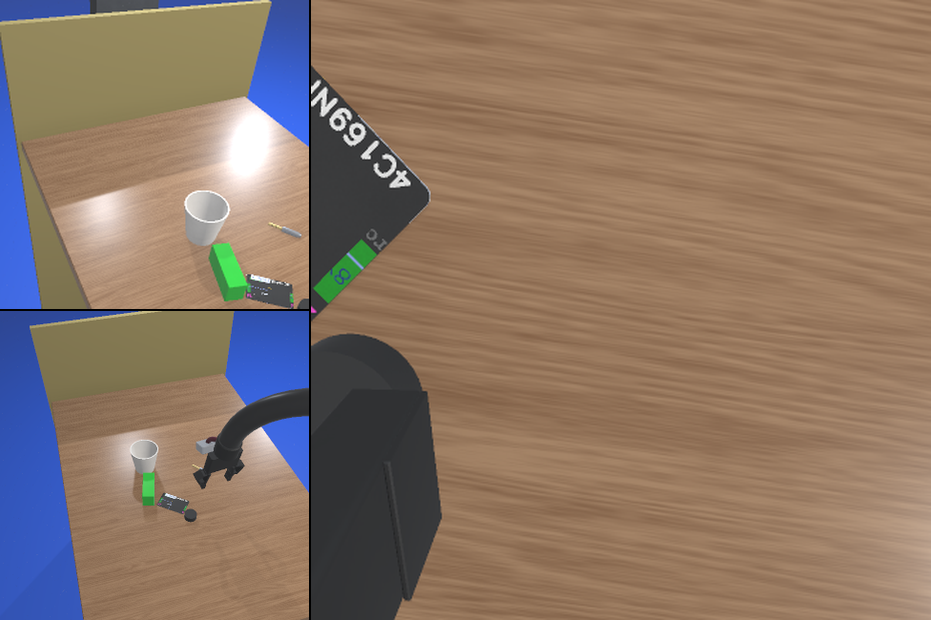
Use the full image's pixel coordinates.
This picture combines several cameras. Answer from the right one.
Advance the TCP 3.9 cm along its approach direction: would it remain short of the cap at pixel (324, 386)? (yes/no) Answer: Yes.
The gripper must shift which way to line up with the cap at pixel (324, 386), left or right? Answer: Left, no doubt.
